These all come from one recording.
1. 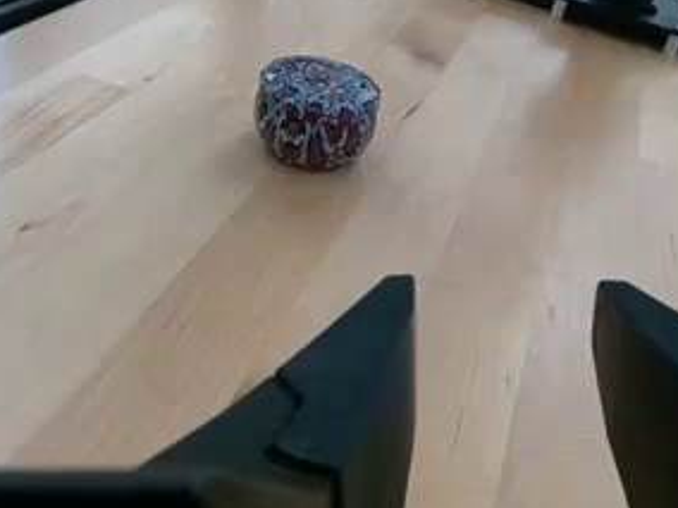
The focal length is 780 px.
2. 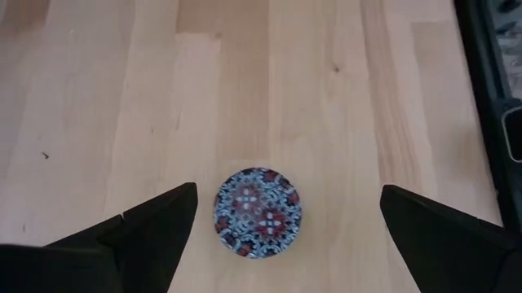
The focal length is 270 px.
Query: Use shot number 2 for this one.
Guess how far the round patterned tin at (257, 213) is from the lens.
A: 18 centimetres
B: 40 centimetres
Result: A
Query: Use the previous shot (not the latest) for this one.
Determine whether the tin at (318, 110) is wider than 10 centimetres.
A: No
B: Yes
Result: A
